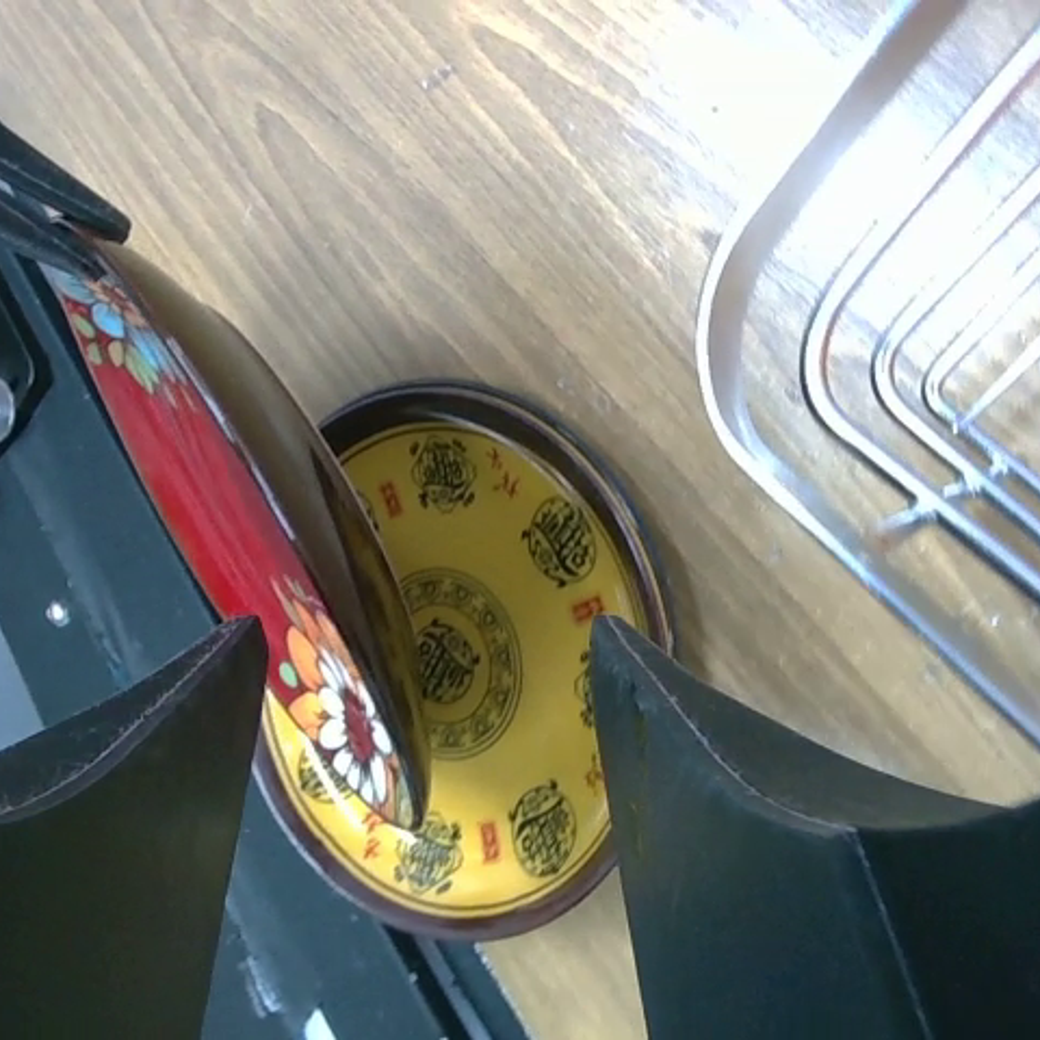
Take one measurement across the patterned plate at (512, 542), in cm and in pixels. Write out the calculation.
Actual size ≈ 14.8 cm
Opposite edges: (414, 931), (525, 405)
Size in the image = √((525 - 414)² + (931 - 405)²) = 538 px
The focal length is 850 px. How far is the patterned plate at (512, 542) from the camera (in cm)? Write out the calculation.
Distance from the camera = focal length × actual size / size in the image = 850 × 14.8 / 538 = 23.4 cm
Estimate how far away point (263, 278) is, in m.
0.30
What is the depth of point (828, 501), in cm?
19.6
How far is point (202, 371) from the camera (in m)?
0.15
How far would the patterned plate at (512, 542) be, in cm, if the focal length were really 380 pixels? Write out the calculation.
Distance from the camera = focal length × actual size / size in the image = 380 × 14.8 / 538 = 10.5 cm
